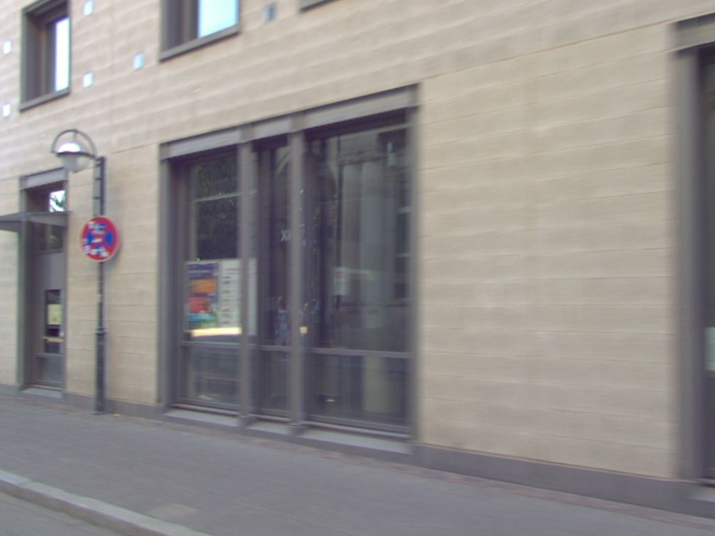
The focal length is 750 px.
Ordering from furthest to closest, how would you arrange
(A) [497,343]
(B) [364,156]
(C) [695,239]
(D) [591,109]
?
(B) [364,156], (A) [497,343], (D) [591,109], (C) [695,239]

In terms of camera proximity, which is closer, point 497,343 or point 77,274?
point 497,343

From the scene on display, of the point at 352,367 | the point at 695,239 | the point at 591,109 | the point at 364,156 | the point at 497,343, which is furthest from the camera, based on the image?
the point at 364,156

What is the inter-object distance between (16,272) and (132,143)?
3.46 metres

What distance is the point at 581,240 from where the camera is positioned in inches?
231

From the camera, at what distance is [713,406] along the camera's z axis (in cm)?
548

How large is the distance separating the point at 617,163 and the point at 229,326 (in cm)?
469

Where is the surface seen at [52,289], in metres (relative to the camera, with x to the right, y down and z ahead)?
(-4.66, 0.32, 11.02)

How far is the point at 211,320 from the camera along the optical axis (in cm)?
886

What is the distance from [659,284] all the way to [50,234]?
939 centimetres

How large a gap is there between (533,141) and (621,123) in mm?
696

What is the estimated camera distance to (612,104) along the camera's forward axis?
5.80 metres

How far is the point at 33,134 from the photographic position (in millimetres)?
11080

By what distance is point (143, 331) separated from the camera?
30.3 feet

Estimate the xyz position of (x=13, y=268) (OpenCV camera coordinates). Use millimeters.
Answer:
(-5446, -2, 11405)

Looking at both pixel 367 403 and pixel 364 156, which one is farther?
pixel 367 403

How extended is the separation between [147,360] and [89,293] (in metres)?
1.58

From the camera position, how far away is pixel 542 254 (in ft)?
19.9

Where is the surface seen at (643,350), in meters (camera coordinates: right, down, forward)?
(2.04, 0.58, 5.55)

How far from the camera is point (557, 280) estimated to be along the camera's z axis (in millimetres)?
5977

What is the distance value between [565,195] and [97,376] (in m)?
6.73

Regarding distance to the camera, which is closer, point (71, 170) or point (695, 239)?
point (695, 239)

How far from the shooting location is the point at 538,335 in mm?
6058
